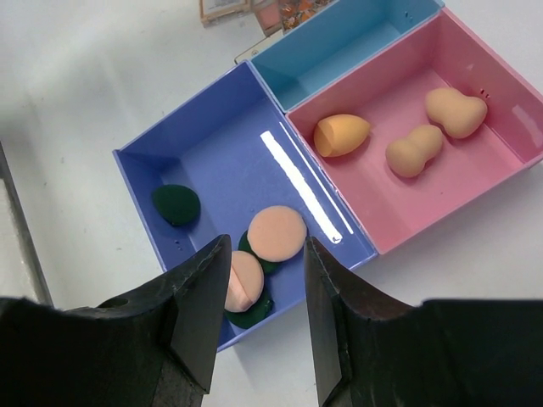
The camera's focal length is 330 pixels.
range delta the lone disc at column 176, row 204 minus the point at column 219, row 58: -2.6 inches
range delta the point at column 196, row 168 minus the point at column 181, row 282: 11.9 inches
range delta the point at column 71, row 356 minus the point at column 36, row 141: -17.1 inches
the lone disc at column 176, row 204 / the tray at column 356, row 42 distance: 10.6 inches
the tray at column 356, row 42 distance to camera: 14.7 inches
